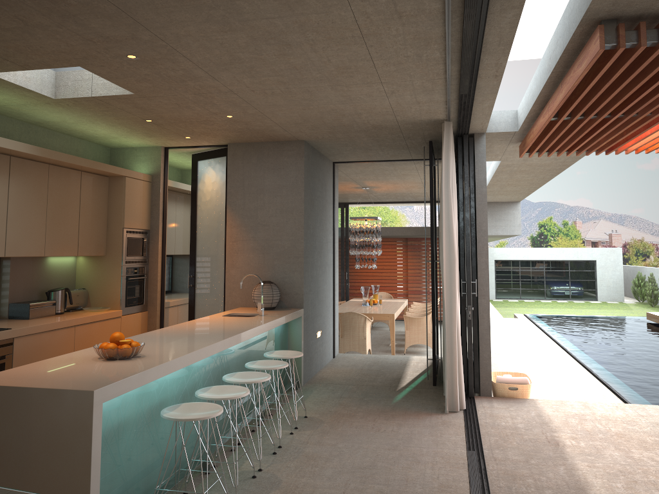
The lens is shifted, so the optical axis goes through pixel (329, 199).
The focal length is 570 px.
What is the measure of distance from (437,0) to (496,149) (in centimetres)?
486

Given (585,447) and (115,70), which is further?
(585,447)

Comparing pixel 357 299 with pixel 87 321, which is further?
pixel 357 299

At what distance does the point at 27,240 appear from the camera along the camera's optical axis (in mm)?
5514

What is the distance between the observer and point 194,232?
308 inches

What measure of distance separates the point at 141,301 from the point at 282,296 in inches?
70.9

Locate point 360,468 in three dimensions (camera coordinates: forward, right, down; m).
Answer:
(4.17, 0.23, 1.97)

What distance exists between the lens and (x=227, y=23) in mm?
3417

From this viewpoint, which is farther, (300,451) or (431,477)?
(300,451)

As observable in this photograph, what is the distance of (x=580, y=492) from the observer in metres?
3.80

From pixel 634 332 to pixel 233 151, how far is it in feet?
36.3

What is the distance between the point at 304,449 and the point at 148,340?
4.97ft

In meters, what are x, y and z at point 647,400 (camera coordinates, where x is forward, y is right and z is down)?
(7.32, 4.10, 2.59)

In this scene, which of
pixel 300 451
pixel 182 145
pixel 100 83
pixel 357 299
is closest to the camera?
pixel 300 451

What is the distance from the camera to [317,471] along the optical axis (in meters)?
4.11

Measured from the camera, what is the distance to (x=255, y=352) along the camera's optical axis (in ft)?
18.5

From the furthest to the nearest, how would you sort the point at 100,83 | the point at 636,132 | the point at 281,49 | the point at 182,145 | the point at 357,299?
the point at 357,299 → the point at 182,145 → the point at 636,132 → the point at 100,83 → the point at 281,49

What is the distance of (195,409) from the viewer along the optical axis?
3.53 metres

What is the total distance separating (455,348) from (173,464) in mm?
2937

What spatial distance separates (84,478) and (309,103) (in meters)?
3.52

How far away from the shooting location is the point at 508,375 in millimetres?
8768

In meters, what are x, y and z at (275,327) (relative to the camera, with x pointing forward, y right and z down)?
(5.71, -0.55, 1.29)

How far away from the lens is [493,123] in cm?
655
